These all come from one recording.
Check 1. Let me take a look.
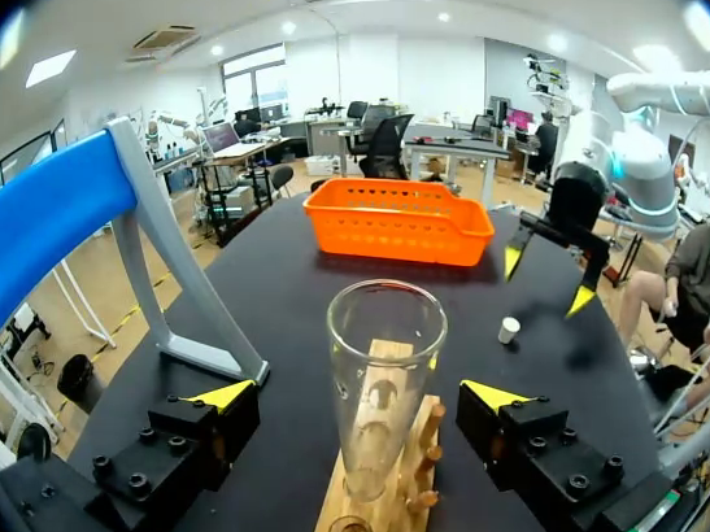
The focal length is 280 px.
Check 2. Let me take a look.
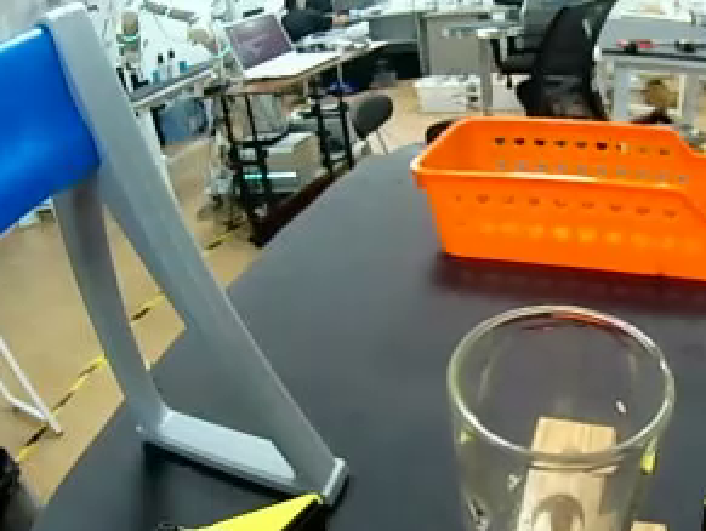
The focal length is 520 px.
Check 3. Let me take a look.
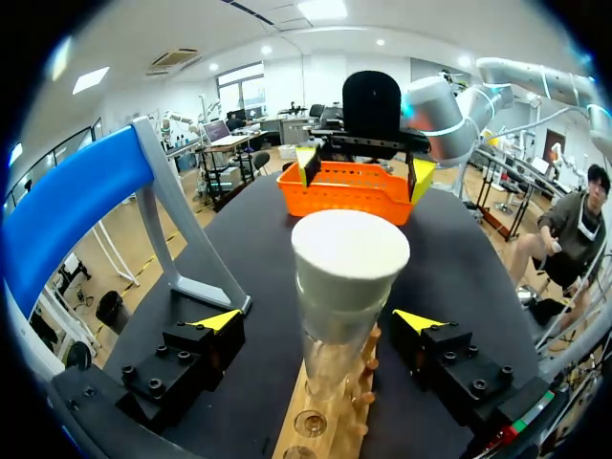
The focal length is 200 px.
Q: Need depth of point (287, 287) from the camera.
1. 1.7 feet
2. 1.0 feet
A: 2.
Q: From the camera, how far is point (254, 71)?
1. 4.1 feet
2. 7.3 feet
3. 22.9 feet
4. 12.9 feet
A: 4.
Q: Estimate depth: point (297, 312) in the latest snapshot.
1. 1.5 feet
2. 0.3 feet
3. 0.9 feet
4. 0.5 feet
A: 3.
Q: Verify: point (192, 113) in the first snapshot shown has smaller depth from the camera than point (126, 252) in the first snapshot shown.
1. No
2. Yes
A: 1.
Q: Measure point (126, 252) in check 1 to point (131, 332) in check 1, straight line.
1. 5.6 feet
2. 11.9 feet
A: 1.
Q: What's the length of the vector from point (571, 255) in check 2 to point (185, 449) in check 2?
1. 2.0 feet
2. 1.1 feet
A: 2.
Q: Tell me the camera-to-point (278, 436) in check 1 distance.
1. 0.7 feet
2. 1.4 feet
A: 1.
